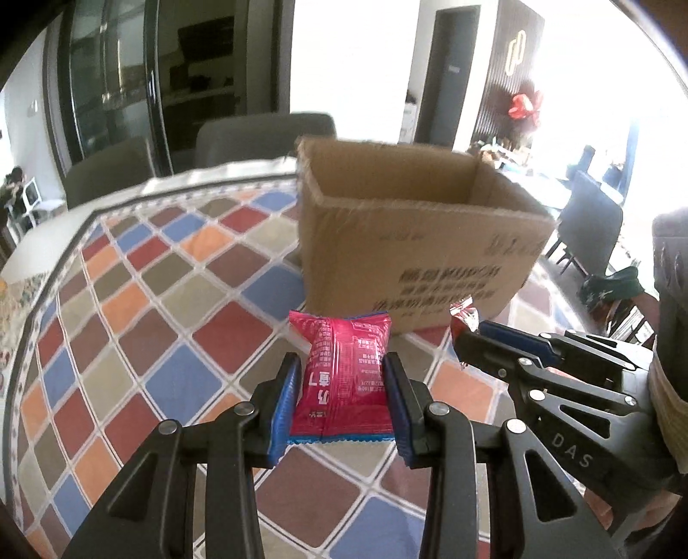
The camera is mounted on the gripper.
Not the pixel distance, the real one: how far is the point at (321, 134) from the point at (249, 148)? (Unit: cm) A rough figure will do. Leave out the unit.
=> 19
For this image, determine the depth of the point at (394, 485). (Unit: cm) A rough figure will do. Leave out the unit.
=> 17
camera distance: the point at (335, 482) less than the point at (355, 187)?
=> Yep.
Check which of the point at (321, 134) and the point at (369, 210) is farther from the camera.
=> point at (321, 134)
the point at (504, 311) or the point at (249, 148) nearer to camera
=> point at (504, 311)
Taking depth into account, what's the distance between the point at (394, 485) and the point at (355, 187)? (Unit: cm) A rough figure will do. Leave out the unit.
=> 30
